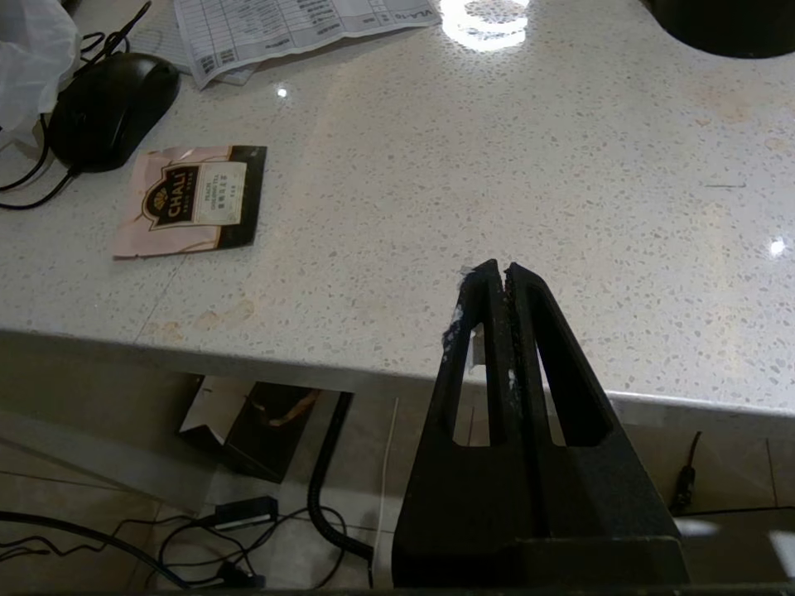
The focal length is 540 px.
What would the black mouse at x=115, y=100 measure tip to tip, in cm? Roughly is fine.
Roughly 11 cm
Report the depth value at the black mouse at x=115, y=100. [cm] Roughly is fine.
Roughly 41 cm
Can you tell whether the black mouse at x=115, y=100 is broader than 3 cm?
Yes
